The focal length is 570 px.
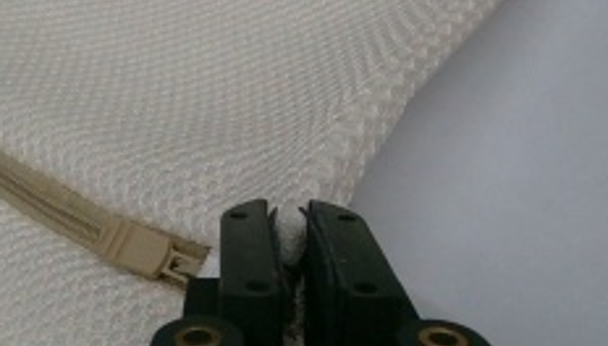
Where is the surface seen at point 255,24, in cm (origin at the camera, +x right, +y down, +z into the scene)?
(-1.6, -4.8, 19.0)

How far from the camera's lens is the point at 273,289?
7.5cm

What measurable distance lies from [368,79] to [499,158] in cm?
4.1

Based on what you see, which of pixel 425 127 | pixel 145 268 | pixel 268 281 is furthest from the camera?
pixel 425 127

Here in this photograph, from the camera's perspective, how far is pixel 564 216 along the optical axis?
0.150 metres

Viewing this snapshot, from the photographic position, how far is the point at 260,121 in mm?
162

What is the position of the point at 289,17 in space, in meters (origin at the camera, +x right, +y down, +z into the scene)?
(-0.005, -0.050, 0.191)

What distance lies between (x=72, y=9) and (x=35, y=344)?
12.9 centimetres

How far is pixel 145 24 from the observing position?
191 mm

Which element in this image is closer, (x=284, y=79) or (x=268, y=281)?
(x=268, y=281)

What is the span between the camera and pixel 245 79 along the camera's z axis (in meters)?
0.175

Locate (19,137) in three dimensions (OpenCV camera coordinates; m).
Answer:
(-0.081, -0.010, 0.156)

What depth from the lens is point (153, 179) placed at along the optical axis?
138 millimetres

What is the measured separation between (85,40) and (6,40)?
2.8cm

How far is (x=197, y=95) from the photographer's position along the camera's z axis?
172 millimetres

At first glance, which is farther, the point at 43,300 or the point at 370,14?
the point at 370,14

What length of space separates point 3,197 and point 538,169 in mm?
142

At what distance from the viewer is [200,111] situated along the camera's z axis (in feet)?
0.548

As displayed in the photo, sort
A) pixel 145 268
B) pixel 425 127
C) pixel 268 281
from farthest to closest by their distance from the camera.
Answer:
pixel 425 127
pixel 145 268
pixel 268 281

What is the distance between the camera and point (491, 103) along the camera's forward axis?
0.173 m

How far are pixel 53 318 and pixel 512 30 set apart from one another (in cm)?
15.9

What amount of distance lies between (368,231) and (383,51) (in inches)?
3.65
